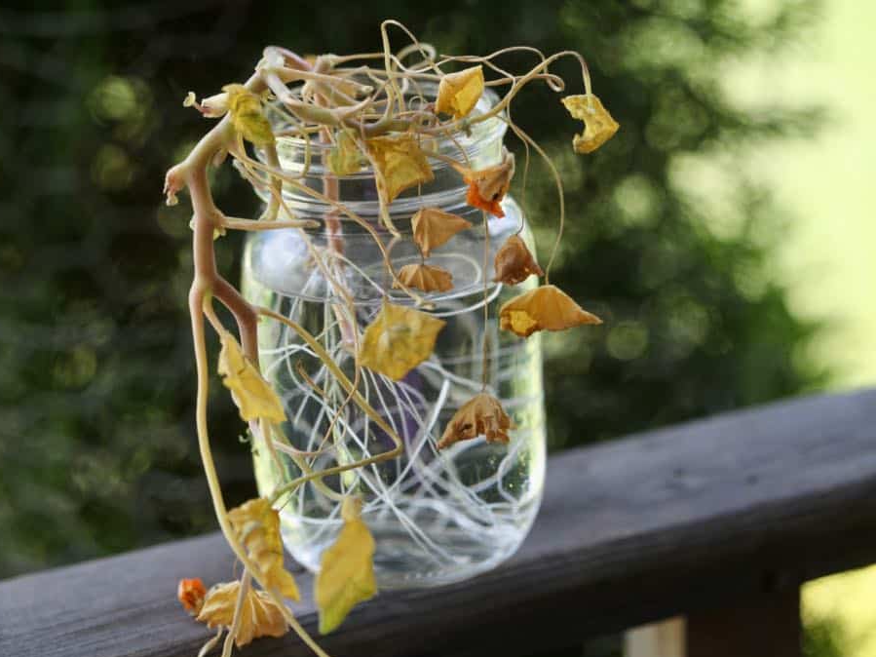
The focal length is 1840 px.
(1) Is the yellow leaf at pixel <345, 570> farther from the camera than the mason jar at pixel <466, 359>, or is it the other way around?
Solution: the mason jar
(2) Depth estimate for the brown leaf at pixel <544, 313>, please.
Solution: 22.5 inches
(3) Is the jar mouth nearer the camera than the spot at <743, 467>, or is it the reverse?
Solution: the jar mouth
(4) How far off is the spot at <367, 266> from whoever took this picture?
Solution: 25.2 inches
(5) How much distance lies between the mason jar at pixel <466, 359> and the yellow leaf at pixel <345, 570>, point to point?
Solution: 7.2 inches
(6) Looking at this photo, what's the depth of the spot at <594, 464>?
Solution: 31.6 inches
